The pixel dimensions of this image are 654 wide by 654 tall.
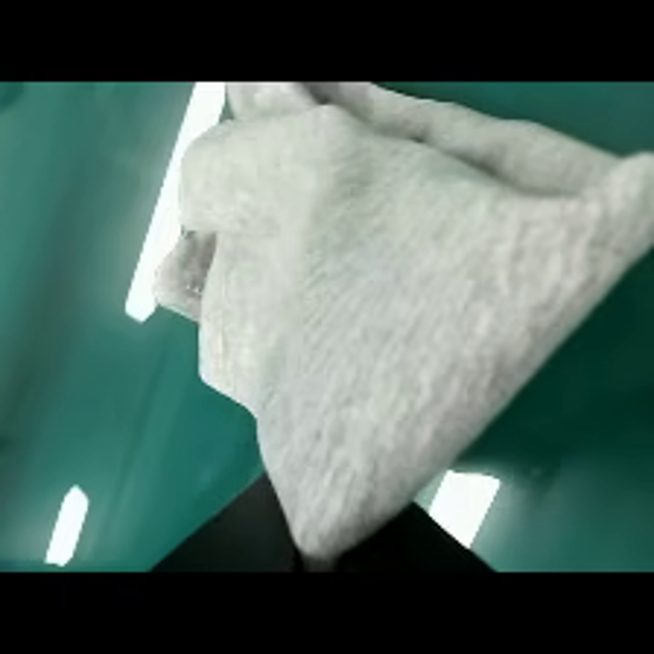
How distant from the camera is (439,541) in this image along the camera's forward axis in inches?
4.36

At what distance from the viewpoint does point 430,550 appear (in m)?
0.108

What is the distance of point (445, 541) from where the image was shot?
0.365ft

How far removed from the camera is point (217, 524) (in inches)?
4.78
